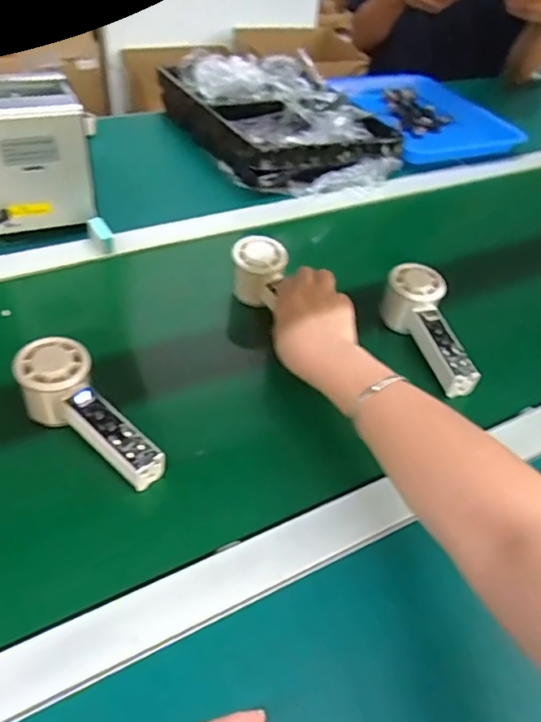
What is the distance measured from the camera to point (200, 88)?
3.162 ft

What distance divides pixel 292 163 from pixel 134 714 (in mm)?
700

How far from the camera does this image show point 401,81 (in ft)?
4.03

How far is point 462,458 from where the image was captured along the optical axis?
0.37m

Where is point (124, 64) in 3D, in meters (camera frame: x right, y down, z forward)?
(-0.569, -1.155, 2.229)

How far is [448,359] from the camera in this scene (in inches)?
22.14

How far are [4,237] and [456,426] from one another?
576mm

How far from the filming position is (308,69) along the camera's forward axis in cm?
104.7

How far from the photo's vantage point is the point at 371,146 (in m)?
0.87

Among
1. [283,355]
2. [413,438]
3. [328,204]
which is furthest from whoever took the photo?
[328,204]

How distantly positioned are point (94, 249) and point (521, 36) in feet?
3.44

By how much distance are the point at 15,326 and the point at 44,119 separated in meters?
0.29

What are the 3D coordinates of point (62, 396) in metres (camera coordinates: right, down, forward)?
(-0.172, 0.029, 0.470)

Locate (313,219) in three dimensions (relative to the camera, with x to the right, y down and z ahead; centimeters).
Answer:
(7.0, -22.7, 92.0)

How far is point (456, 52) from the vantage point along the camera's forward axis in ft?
4.29

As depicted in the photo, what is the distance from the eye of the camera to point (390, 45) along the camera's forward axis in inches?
54.71

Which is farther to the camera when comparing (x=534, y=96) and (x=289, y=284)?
(x=534, y=96)

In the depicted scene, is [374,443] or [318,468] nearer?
[374,443]

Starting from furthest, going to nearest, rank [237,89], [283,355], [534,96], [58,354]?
[534,96] > [237,89] > [283,355] > [58,354]

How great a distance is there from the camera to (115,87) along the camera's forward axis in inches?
96.20

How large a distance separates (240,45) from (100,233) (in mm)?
2282

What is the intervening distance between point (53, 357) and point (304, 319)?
0.22 meters
